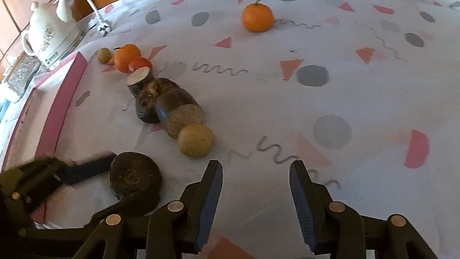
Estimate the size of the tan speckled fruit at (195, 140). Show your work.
Physical size ~ 2.7 cm
Edges: (177, 140), (213, 140)
Size in the image = 213 - 177 = 36 px
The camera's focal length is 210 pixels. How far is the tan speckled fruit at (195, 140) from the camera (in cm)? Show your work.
Distance = focal length * physical size / size in the image = 210 * 2.7 / 36 = 15.8 cm
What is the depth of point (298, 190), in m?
0.098
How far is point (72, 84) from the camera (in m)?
0.247
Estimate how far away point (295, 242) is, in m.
0.110
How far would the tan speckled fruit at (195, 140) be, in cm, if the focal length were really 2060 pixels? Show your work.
Distance = focal length * physical size / size in the image = 2060 * 2.7 / 36 = 154.5 cm
